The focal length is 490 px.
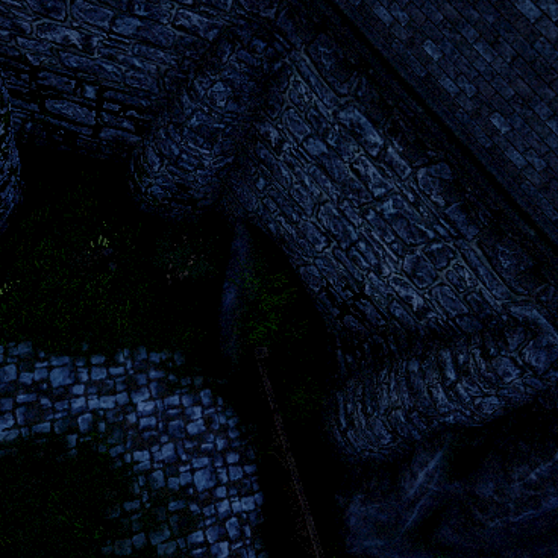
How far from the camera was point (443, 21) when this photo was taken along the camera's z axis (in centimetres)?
651

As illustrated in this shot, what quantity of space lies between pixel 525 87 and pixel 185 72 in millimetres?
7139

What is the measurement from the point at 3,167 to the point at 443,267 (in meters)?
9.44

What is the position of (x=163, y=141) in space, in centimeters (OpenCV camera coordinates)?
(-281, -338, 1143)

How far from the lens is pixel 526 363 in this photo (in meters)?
9.40

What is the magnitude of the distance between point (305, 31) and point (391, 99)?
2.19 meters

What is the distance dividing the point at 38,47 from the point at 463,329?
35.6 feet

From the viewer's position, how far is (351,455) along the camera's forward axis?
13176 mm

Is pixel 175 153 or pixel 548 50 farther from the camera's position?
pixel 175 153

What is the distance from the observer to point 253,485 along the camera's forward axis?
40.1 feet

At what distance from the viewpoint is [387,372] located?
1193cm

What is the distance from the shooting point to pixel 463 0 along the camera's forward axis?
6.17m

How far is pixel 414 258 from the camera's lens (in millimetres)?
10201

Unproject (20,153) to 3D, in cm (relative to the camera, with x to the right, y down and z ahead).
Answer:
(-690, -340, 1267)

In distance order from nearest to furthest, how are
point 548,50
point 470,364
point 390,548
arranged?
point 548,50, point 470,364, point 390,548

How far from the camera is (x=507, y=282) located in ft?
29.7

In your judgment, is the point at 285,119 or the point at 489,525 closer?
the point at 285,119

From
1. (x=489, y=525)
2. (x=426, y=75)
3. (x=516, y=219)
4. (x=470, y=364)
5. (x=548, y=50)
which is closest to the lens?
(x=548, y=50)

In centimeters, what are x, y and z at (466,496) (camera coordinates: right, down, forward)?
(408, 459, 1134)

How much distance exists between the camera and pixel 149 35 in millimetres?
9460

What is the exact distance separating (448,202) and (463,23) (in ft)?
10.5

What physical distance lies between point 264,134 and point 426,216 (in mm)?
4243

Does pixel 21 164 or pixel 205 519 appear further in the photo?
pixel 21 164
